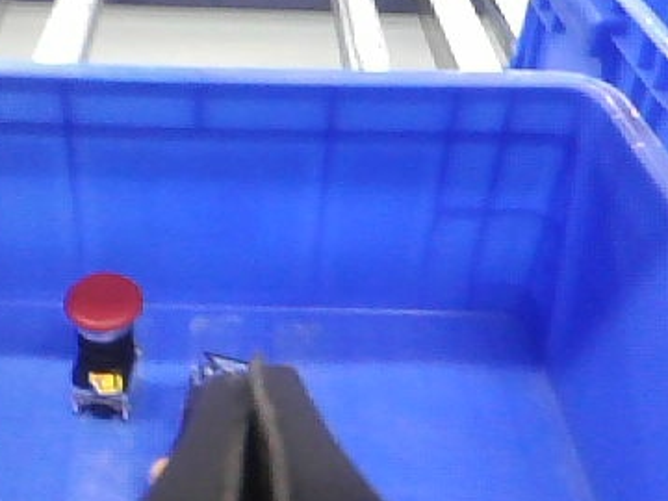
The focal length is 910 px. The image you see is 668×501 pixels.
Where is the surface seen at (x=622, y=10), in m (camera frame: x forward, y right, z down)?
(0.583, 0.177, -0.149)

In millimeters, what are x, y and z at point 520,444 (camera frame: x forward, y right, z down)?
(504, 97, 101)

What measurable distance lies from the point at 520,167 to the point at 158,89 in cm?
20.1

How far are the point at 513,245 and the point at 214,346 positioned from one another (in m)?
0.18

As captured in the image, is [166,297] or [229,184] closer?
[229,184]

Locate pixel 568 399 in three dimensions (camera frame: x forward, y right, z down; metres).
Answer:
(0.511, 0.123, 0.078)

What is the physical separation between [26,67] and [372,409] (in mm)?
260

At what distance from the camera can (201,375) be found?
0.48 m

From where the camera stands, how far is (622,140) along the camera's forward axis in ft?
1.47

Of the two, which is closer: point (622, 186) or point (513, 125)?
point (622, 186)

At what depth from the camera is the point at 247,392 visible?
106 millimetres

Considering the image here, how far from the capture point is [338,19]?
0.96 m

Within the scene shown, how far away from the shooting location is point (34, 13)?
1.00 m

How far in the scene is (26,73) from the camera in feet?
1.47

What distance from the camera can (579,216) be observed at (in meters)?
0.50

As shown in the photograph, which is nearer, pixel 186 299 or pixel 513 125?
pixel 513 125

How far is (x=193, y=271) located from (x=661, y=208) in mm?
257

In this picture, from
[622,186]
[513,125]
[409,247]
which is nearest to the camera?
[622,186]

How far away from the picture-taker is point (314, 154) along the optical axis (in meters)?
0.49

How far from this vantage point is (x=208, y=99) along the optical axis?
46.4cm

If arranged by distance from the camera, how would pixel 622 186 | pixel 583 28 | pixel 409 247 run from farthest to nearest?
pixel 583 28 > pixel 409 247 > pixel 622 186

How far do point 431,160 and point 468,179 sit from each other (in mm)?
25

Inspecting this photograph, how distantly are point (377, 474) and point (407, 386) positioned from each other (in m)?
0.06
